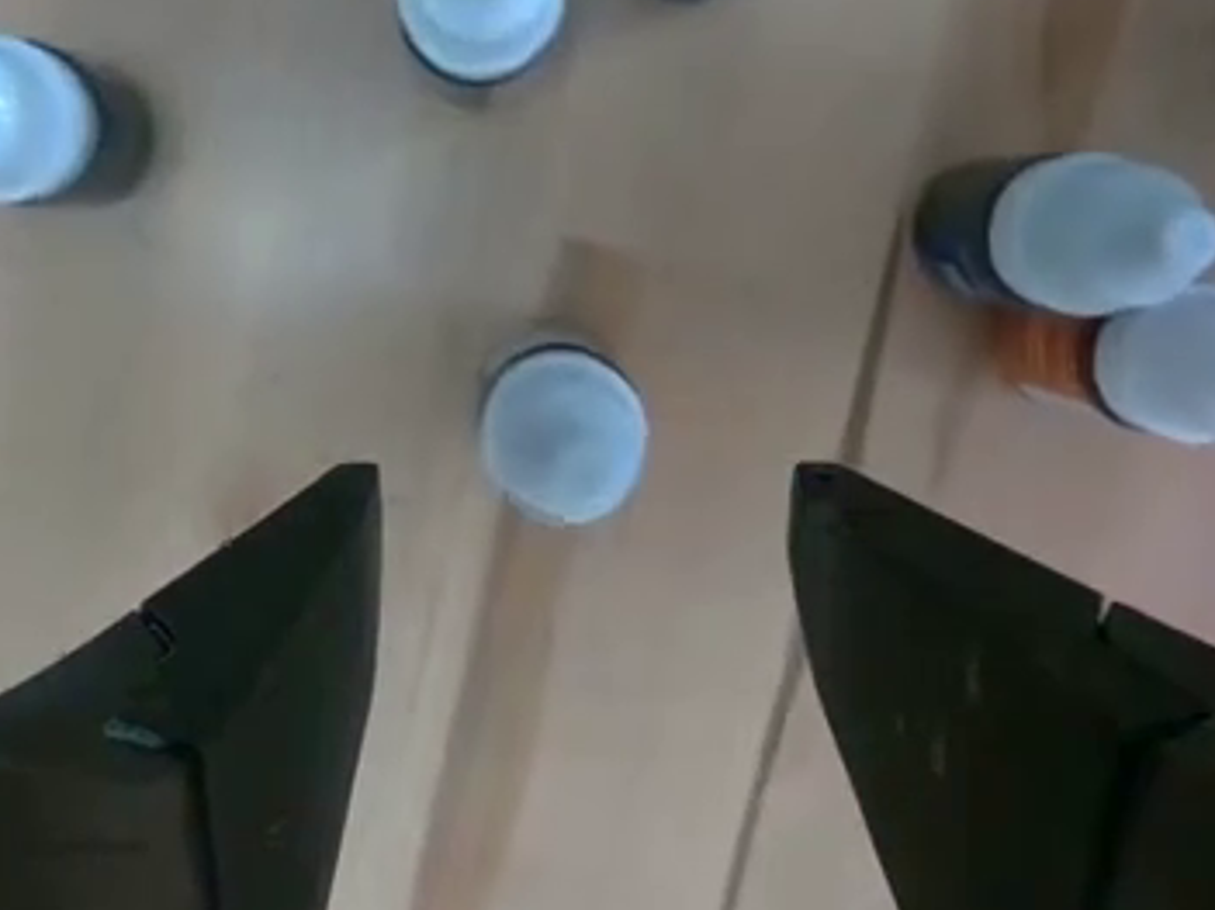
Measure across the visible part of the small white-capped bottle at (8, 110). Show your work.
True span ≈ 1.7 cm
Edges: (8, 36), (8, 202)
Span in pixels = 202 − 36 = 166 px
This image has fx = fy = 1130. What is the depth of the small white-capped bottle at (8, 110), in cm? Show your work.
Depth = focal length × true span ÷ span in pixels = 1130 × 1.7 ÷ 166 = 11.6 cm
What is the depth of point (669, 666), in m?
0.157
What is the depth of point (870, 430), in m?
0.155
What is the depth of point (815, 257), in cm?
15.3
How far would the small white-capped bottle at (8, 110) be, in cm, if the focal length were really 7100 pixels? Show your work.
Depth = focal length × true span ÷ span in pixels = 7100 × 1.7 ÷ 166 = 72.7 cm
